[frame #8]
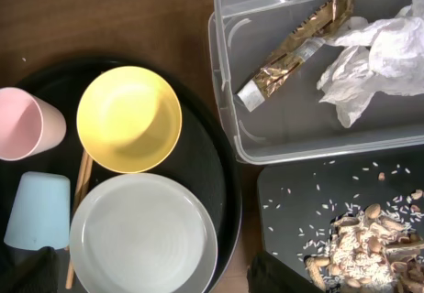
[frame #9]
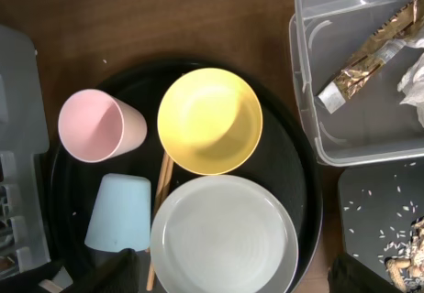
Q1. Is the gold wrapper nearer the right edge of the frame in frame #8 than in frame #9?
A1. no

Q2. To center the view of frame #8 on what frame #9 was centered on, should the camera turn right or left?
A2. left

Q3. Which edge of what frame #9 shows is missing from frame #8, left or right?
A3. left

